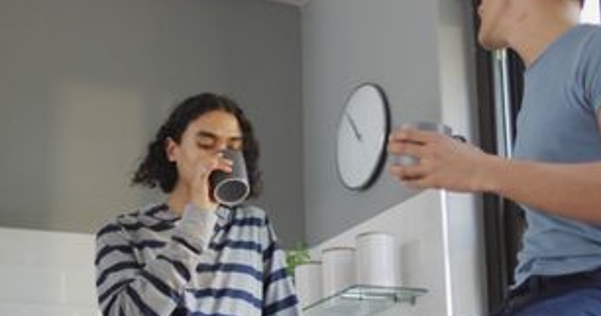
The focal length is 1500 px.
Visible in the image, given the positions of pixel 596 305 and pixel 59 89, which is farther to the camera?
pixel 59 89

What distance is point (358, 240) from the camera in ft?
14.0

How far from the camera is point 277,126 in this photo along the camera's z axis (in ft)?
16.8

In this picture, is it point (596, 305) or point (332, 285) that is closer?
point (596, 305)

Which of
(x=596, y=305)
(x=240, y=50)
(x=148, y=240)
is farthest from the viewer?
(x=240, y=50)

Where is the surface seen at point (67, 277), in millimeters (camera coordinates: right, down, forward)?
(-709, 366, 4610)

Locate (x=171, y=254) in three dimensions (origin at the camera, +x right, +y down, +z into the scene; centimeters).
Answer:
(-25, 19, 294)

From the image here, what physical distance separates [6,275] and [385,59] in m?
1.32

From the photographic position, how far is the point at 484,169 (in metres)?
2.10

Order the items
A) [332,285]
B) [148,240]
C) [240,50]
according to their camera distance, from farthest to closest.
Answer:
[240,50], [332,285], [148,240]

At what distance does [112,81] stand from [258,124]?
517 millimetres

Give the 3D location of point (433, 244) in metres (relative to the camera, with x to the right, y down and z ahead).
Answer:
(0.36, 0.24, 4.13)

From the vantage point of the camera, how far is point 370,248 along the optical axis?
4.20 meters

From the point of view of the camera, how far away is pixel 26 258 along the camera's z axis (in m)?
4.57

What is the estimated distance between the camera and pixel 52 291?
458 cm

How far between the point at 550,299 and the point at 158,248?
119 centimetres

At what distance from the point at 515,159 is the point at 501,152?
201cm

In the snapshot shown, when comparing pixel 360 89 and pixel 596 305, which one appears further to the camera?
pixel 360 89

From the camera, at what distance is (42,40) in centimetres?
481

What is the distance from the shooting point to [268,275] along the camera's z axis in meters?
3.24

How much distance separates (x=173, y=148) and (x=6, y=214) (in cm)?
142

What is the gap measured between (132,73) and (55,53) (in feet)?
0.85

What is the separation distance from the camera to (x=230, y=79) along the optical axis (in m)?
5.07
